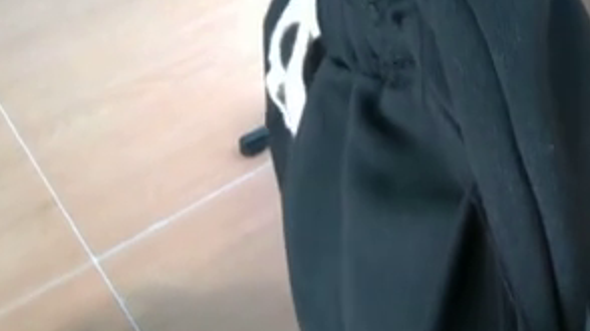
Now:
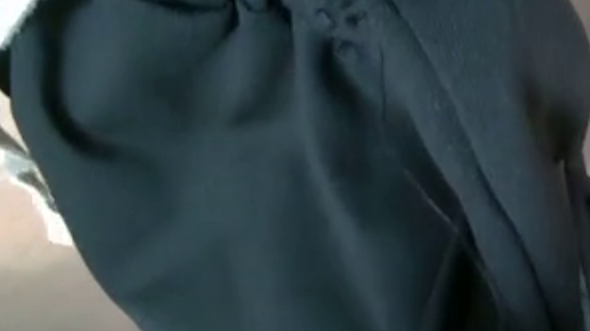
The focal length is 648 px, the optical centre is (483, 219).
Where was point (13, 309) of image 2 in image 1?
[188, 326]
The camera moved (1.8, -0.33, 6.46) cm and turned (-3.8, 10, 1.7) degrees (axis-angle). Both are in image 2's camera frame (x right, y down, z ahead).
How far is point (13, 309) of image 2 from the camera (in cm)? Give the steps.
In image 1: (188, 326)
Lens distortion: too large to triangulate
Depth ≈ 105.9 cm
